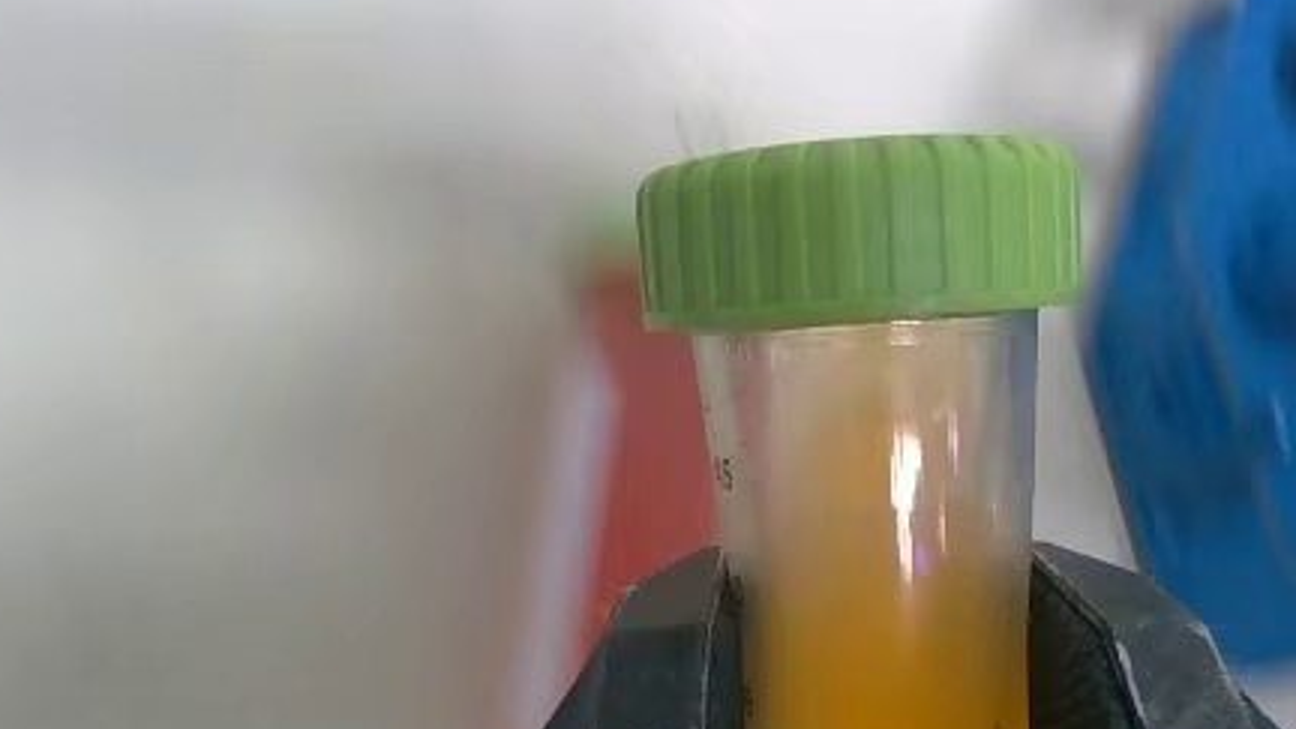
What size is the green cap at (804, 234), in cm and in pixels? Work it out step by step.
Real span ≈ 3.2 cm
Opposite edges: (640, 246), (1082, 214)
Span in pixels = √((1082 − 640)² + (246 − 214)²) = 443 px
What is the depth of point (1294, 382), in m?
0.160
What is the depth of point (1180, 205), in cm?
17.0
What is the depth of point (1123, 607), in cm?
8.3
